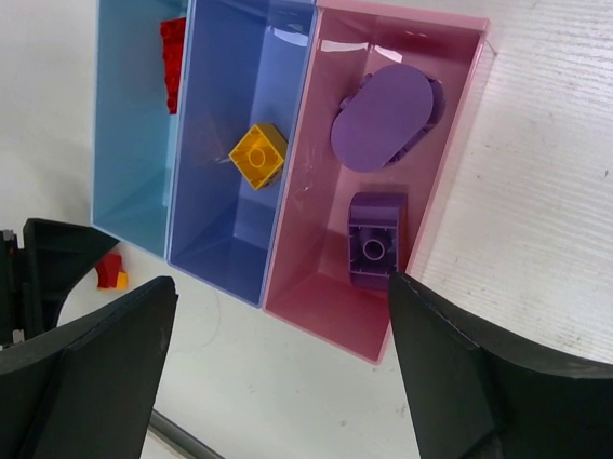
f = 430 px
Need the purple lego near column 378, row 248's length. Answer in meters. Approximately 0.059 m.
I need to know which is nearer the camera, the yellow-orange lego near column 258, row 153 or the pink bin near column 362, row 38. The pink bin.
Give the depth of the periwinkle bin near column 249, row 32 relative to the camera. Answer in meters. Approximately 0.267 m.
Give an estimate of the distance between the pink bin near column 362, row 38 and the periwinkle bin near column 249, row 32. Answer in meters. Approximately 0.075 m.
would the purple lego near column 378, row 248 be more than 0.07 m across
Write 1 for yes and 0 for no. 0
